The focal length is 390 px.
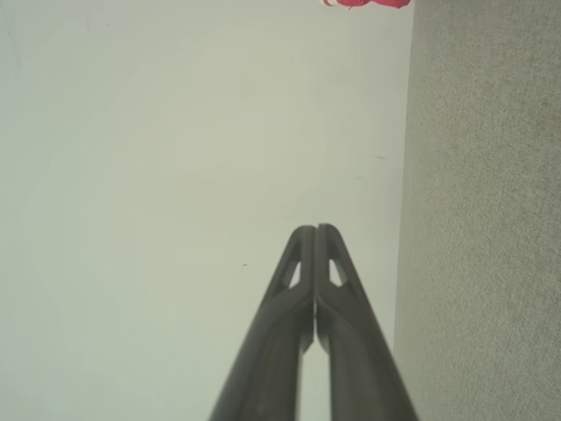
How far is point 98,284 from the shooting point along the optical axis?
2.232ft

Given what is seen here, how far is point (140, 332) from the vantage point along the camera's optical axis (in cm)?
71.5

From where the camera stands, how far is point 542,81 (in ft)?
0.569

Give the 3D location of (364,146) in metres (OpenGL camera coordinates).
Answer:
(0.131, 0.102, -0.612)

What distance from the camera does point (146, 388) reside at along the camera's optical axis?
75.1 cm

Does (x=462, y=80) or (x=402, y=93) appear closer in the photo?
(x=462, y=80)

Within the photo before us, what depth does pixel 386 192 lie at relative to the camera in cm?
63.9

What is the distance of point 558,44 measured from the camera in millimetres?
162

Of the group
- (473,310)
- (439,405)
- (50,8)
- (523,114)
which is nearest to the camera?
(523,114)

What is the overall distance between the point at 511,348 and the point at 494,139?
123 millimetres

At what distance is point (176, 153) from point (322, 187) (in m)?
0.233

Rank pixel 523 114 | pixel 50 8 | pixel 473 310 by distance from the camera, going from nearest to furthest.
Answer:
pixel 523 114 < pixel 473 310 < pixel 50 8

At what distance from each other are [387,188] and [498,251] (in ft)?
1.399

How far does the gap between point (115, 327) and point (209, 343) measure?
165 mm

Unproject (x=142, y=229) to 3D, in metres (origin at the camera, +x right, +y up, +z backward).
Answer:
(-0.225, -0.033, -0.662)

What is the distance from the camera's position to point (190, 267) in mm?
688

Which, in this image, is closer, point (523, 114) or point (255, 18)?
point (523, 114)

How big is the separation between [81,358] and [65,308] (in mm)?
107

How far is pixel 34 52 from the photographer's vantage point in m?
0.562

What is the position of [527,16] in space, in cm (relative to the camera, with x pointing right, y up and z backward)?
(12.3, 9.8, -18.2)

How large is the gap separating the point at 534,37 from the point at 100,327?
0.747 meters

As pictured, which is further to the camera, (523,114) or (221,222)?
(221,222)

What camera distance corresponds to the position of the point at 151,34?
1.858 feet
